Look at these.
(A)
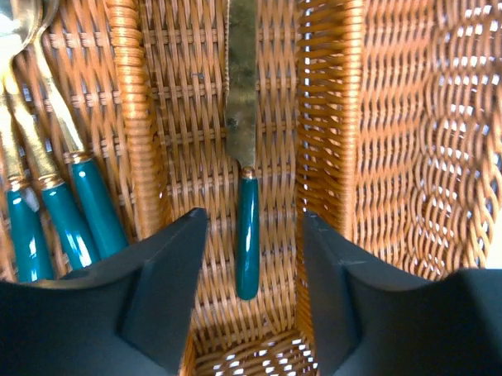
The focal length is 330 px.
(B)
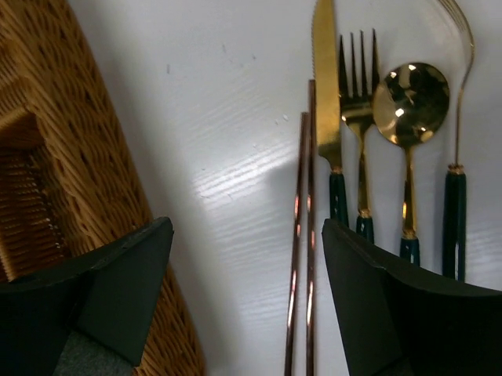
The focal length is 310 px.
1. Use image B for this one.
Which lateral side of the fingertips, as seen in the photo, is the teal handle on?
right
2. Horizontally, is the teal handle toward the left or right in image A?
left
